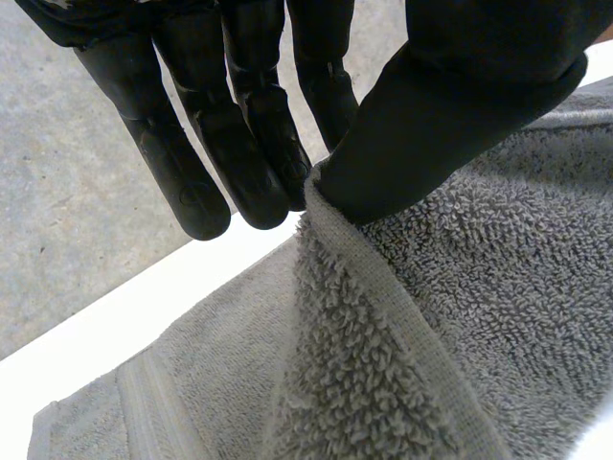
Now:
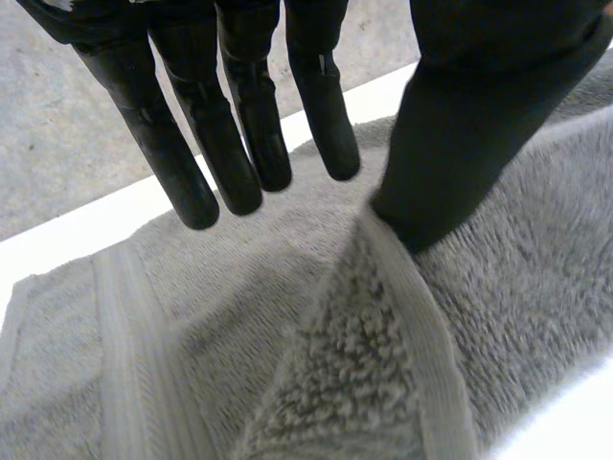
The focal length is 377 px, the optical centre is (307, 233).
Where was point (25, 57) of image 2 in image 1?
[32, 163]
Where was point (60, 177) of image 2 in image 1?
[73, 274]
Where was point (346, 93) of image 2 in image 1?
hidden
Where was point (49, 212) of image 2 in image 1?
[64, 311]
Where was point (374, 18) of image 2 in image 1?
[362, 71]
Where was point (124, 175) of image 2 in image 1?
[137, 262]
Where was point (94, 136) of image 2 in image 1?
[103, 228]
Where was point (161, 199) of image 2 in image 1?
[178, 284]
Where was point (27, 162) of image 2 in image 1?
[39, 265]
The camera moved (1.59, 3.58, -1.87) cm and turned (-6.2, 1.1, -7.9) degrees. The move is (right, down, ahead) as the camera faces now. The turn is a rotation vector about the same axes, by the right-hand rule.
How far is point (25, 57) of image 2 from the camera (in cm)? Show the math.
Match in image 1: (32, 163)
Lens distortion: small
Without the rotation = (32, 163) rotated by (6.2, -1.1, 7.9) degrees = (27, 79)
Shift in y = 79 − 57 = 22 px
Pixels from centre = 79 − 233 = -154 px
Depth = (focal length × move down − pixels from centre × move ahead) / shift = (377 × 3.58 − (-154) × (-1.87)) / 22 = (1349.66 − 287.98) / 22 = 1061.68 / 22 = 48.3 cm
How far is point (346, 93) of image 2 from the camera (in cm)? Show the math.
Match in image 1: hidden, so can't triangulate
Estimated depth ≈ 75.2 cm
